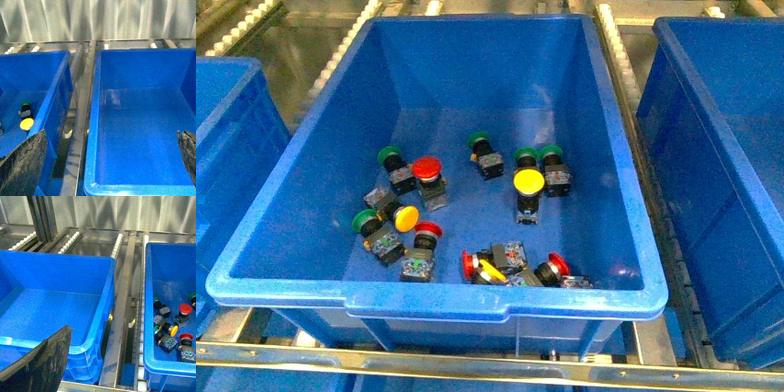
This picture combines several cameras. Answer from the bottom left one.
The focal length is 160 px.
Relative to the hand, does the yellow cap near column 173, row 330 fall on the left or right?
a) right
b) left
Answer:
a
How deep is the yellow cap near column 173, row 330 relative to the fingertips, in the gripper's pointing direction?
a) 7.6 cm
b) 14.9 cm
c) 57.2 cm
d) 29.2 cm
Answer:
d
